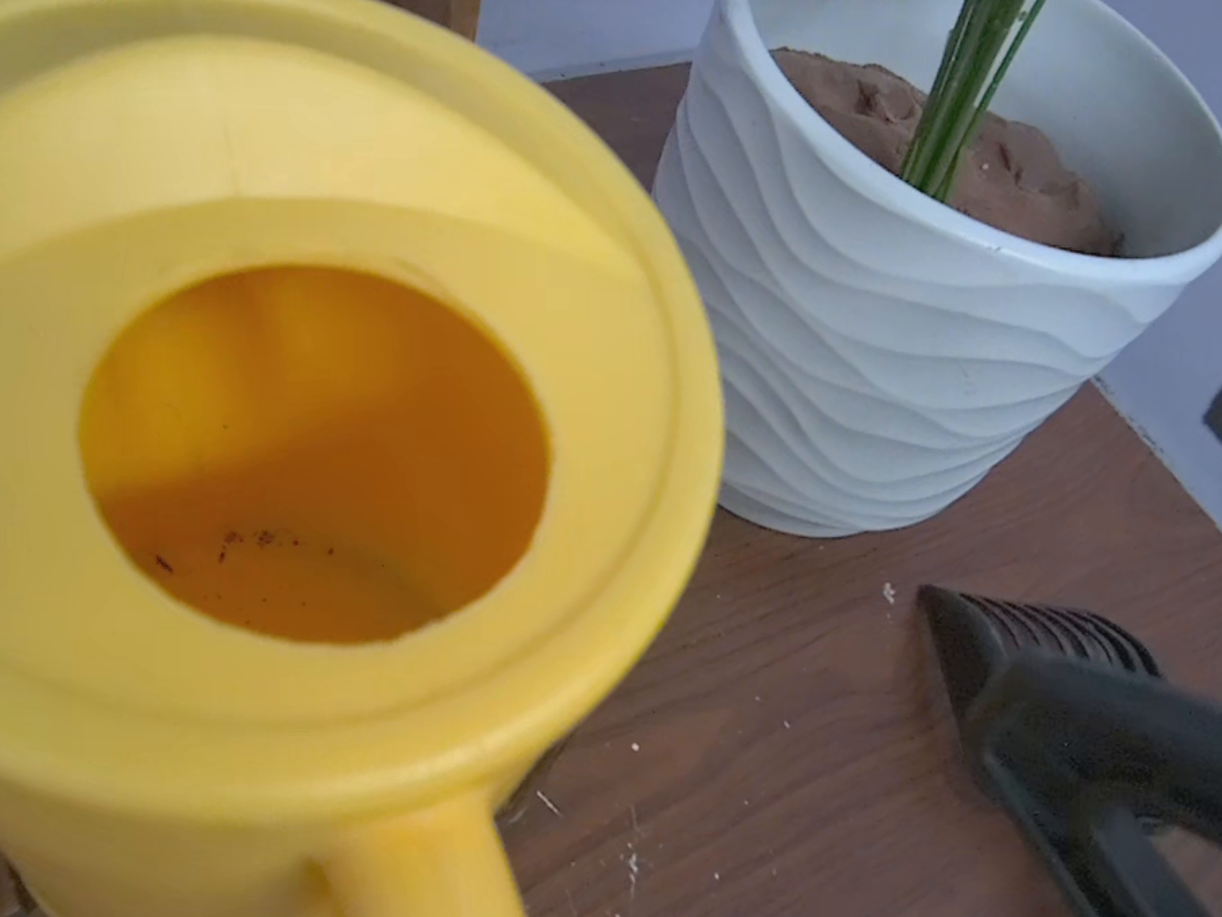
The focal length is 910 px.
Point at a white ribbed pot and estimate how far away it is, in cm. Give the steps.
Location: (905, 333)
Edges: (708, 26), (1058, 405)
Apparent size = sqrt((1058 - 708)^2 + (405 - 26)^2) = 516 px
Physical size: about 17.7 cm
Depth = focal length * physical size / apparent size = 910 * 17.7 / 516 = 31.2 cm
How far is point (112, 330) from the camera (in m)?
0.092
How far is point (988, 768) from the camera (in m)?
0.113
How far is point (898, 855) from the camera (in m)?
0.387
